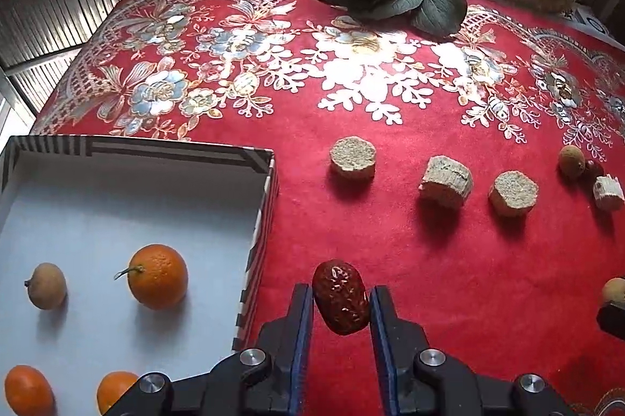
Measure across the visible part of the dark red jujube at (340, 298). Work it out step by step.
True size ≈ 2.9 cm
Endpoints: (328, 261), (353, 333)
Size in pixels = sqrt((353 - 328)^2 + (333 - 261)^2) = 76 px
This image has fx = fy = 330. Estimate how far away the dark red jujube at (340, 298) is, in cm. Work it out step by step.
Depth = focal length * true size / size in pixels = 330 * 2.9 / 76 = 12.6 cm
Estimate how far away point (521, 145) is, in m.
0.231
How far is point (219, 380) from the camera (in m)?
0.069
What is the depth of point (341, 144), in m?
0.195
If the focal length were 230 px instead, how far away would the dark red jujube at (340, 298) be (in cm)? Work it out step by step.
Depth = focal length * true size / size in pixels = 230 * 2.9 / 76 = 8.8 cm
